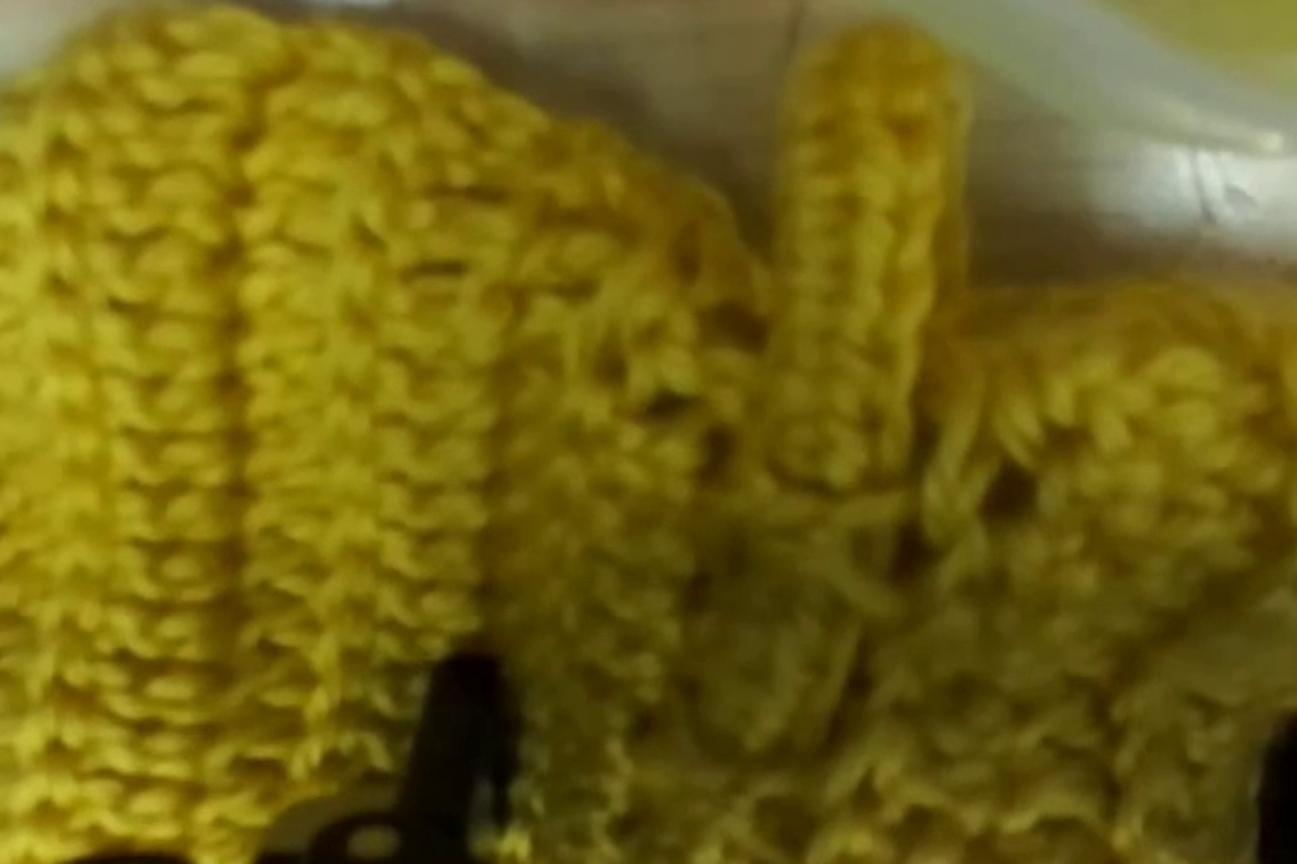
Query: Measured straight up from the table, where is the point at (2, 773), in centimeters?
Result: 2
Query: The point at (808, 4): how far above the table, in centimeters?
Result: 0
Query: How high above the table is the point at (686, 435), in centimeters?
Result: 2
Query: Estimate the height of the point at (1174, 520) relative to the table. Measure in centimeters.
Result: 3
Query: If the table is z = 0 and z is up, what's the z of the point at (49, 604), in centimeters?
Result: 2
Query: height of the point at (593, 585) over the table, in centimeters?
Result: 2
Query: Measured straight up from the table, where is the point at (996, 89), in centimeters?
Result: 0
